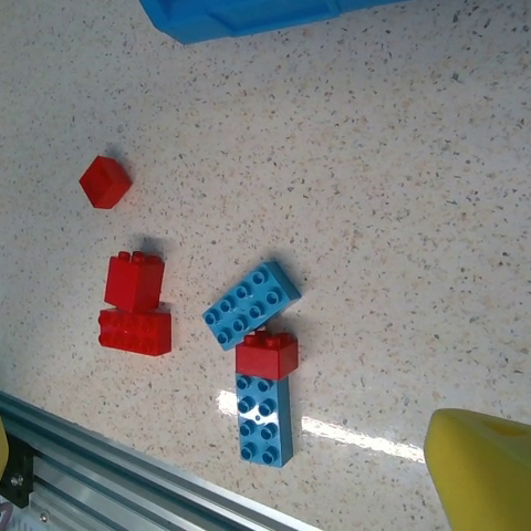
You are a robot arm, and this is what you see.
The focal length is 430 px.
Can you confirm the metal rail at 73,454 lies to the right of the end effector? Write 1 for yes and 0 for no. 0
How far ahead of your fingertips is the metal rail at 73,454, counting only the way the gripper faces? Approx. 24.1 cm
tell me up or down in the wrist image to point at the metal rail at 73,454 Down
